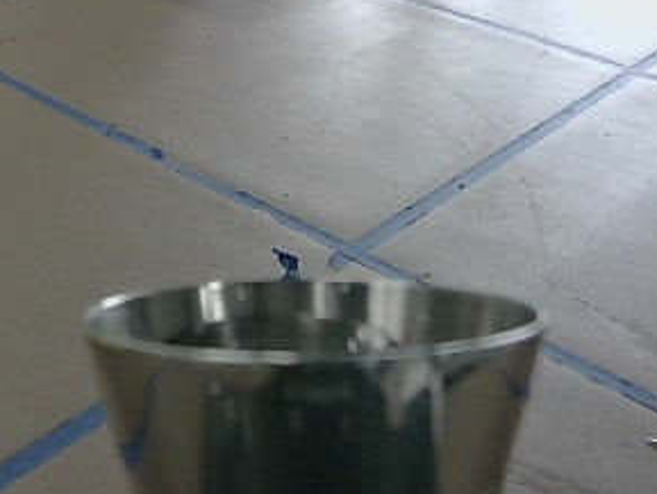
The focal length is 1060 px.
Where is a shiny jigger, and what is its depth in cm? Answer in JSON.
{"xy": [314, 431], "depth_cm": 9.1}
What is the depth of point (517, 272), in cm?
53.2
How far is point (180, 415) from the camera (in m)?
0.10
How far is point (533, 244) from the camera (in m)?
0.56
